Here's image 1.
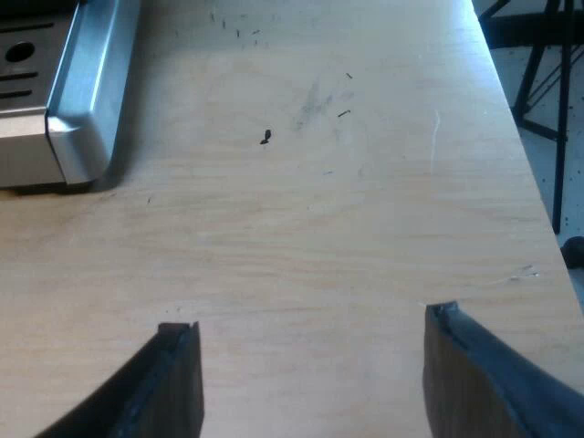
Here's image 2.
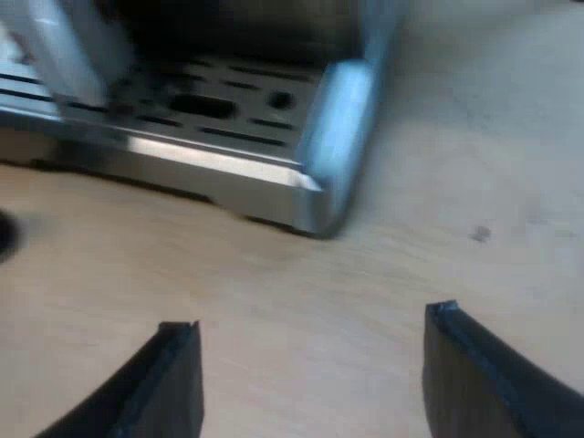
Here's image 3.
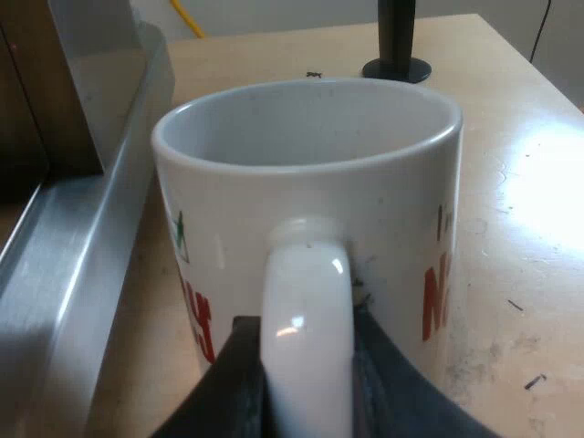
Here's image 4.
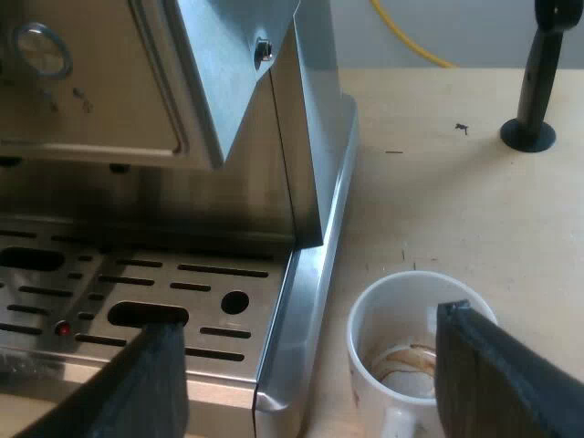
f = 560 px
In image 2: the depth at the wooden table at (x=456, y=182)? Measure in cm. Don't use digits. forty-one centimetres
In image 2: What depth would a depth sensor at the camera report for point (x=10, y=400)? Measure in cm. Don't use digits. thirty-five centimetres
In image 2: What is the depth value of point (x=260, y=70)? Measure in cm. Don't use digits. forty-two centimetres
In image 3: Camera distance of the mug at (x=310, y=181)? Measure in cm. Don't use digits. twelve centimetres
